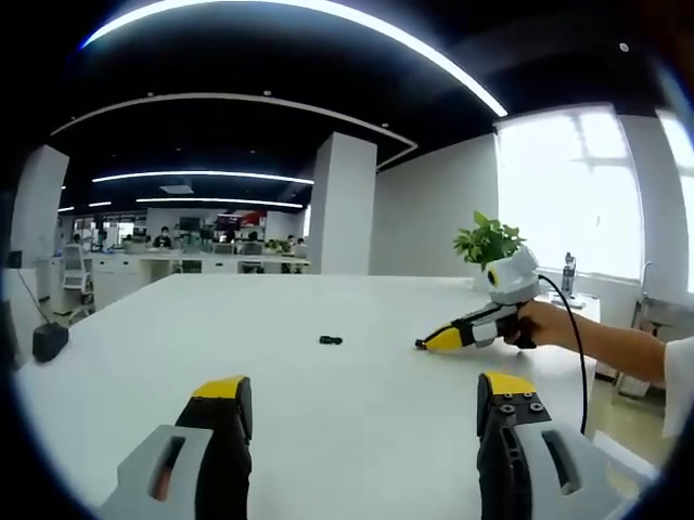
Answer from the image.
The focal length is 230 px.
Find a potted plant. Give the pixel, then the depth in m.
(490, 239), 0.89 metres
I want to know how far pixel (207, 164) is from pixel (403, 153).
about 3.96 metres
Give the pixel coordinates of a white table.
(325, 412)
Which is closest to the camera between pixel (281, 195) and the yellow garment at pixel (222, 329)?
no yellow garment in view
